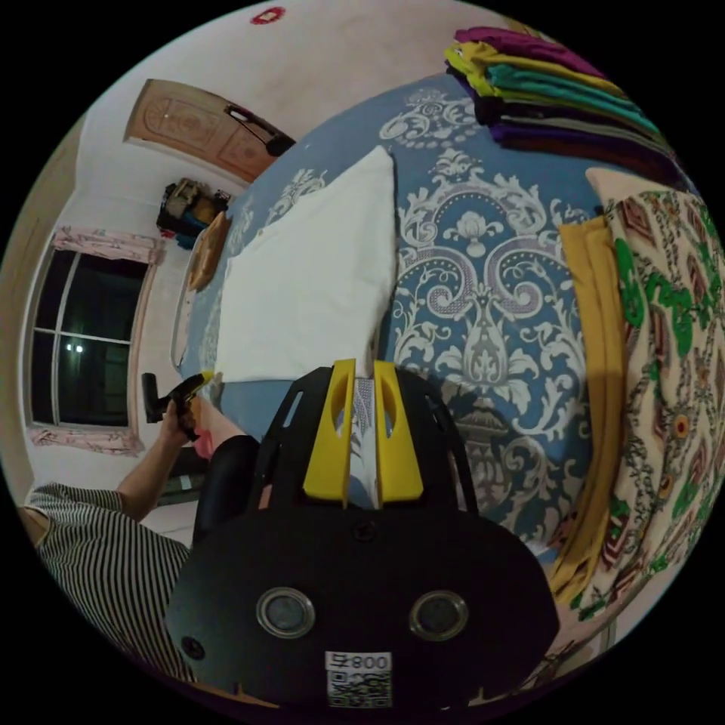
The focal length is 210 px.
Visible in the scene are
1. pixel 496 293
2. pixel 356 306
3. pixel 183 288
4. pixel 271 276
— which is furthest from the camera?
pixel 183 288

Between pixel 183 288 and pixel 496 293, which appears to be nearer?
pixel 496 293

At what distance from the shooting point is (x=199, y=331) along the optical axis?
3.564 ft

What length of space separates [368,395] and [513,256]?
11.59 inches

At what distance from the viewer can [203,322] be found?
1051 millimetres

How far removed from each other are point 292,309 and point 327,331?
0.477ft

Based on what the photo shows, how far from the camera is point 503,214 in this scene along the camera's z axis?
0.222m

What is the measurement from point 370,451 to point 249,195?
1.532 metres

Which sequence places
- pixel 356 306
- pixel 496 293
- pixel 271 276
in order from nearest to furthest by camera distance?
pixel 496 293
pixel 356 306
pixel 271 276

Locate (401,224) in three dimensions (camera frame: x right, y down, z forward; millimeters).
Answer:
(64, -257, 323)

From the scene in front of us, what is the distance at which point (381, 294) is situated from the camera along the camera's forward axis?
339 mm

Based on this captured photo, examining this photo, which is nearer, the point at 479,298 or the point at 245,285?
the point at 479,298

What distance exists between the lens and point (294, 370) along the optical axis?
0.451 meters

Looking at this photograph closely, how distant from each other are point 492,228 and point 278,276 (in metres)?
0.531

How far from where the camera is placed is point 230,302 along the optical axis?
0.744 meters

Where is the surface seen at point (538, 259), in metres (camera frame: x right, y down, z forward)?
(0.228, -0.144, 0.199)

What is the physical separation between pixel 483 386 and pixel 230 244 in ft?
4.472

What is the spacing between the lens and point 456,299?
0.266 metres

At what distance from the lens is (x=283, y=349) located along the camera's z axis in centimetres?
48.6

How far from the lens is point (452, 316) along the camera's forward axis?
10.53 inches

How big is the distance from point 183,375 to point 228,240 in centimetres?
101.7

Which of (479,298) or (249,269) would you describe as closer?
(479,298)

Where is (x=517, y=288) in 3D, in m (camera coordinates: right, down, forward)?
(0.195, -0.103, 0.218)
